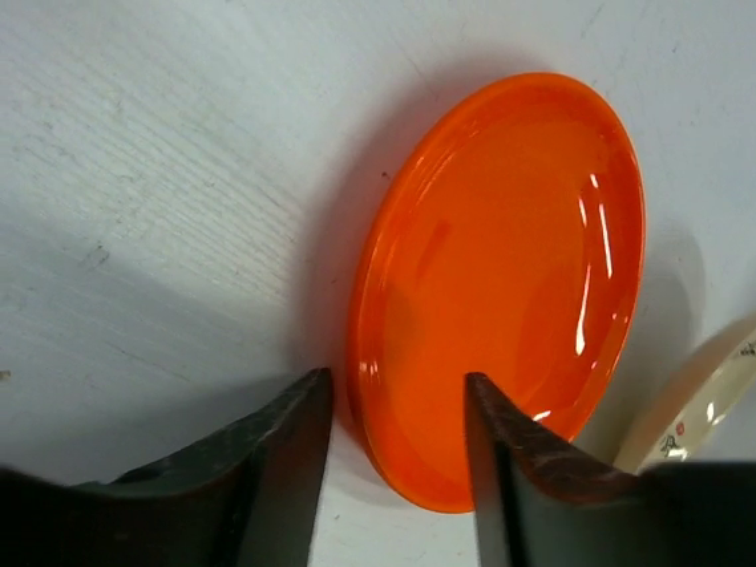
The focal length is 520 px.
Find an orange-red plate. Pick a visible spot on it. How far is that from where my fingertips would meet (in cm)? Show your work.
Where the fingertips would meet: at (396, 382), depth ≈ 14.9 cm
Orange-red plate: at (500, 271), depth ≈ 18.3 cm
Forward = object depth - fingertip depth = 18.3 - 14.9 = 3.4 cm
Right of the fingertips ≈ 3.5 cm
Down from the fingertips ≈ -3.5 cm
Straight-line distance = sqrt(forward^2 + right^2 + down^2) = sqrt(3.4^2 + 3.5^2 + (-3.5)^2) = 6.0 cm
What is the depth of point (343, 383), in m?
0.156
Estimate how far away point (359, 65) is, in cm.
13.2
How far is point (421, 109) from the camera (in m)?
0.148
